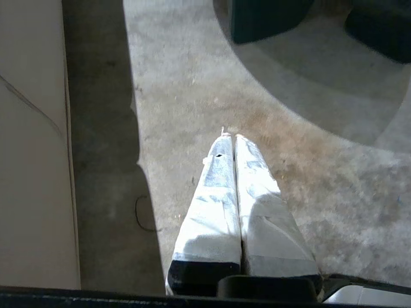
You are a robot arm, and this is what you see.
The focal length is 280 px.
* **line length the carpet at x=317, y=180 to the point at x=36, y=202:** 61 cm.
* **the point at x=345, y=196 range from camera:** 70 cm.
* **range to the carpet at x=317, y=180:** 70 cm.
